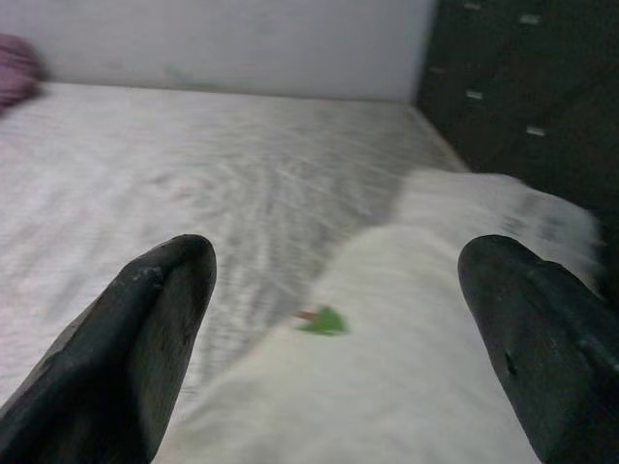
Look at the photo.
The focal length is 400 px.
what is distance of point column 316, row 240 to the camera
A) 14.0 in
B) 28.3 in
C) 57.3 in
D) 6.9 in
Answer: B)
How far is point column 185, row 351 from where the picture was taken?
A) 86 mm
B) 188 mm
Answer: A)
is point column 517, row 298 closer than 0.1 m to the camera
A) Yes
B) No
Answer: A)
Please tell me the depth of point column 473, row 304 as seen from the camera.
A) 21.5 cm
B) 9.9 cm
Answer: B)
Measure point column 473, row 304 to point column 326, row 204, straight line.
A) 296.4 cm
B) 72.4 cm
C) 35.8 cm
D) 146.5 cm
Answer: B)
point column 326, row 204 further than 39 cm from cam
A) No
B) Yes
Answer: B)
